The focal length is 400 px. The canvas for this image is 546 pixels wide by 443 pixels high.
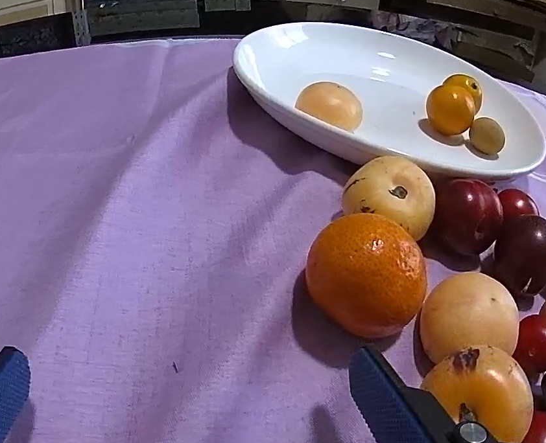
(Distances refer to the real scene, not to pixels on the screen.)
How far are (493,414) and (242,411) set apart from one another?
88mm

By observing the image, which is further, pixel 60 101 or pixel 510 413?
pixel 60 101

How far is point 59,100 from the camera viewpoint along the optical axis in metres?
0.295

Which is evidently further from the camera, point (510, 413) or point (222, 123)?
point (222, 123)

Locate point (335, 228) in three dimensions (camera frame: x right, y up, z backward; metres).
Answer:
(0.024, -0.003, -0.149)

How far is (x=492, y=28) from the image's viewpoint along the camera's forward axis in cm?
128.6

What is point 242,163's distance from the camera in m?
0.235

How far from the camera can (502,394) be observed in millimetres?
105

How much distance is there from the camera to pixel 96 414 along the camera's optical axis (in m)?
0.119

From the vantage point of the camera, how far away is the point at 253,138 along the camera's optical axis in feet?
0.837

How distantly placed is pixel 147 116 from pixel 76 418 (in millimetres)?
220

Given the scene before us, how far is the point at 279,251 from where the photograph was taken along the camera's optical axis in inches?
7.43

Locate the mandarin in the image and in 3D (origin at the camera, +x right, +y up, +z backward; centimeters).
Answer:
(366, 273), at (3.3, -1.8, -13.5)

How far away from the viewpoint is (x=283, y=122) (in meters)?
0.242

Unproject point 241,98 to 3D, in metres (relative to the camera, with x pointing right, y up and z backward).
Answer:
(-0.021, 0.092, -0.290)

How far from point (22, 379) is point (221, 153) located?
0.176m

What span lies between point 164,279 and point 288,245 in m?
0.061
